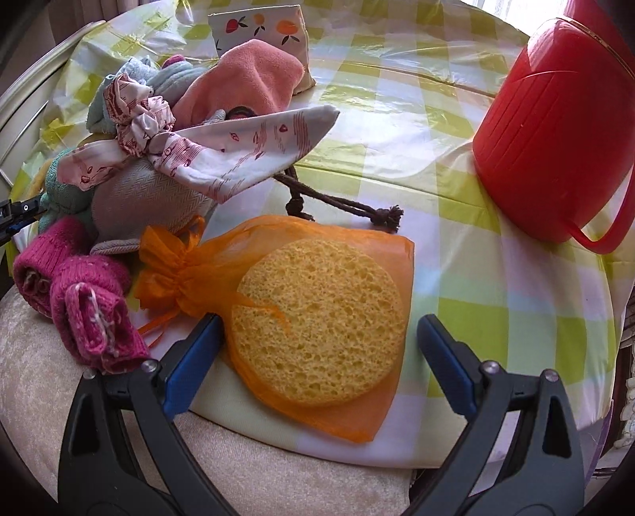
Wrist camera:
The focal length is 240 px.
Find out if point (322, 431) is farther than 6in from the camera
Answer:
No.
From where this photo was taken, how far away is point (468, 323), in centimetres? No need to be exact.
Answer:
11cm.
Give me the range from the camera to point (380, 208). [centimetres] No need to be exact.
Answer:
15cm.
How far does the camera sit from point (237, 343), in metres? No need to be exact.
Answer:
0.09m.
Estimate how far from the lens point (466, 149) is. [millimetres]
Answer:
185mm.
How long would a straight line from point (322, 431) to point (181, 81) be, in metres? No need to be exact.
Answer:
0.22m.
